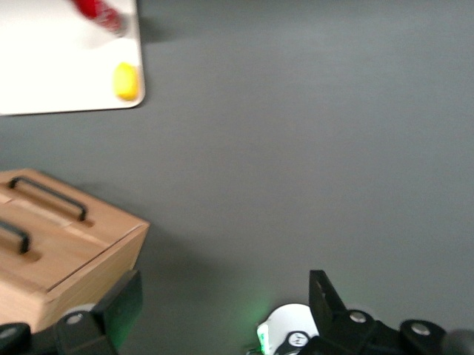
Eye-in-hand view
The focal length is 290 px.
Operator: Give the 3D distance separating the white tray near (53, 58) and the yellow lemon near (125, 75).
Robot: roughly 19.7 centimetres
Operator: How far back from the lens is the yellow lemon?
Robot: roughly 61.6 centimetres
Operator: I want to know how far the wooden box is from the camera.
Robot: roughly 49.1 centimetres
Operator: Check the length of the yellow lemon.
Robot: roughly 7.9 centimetres
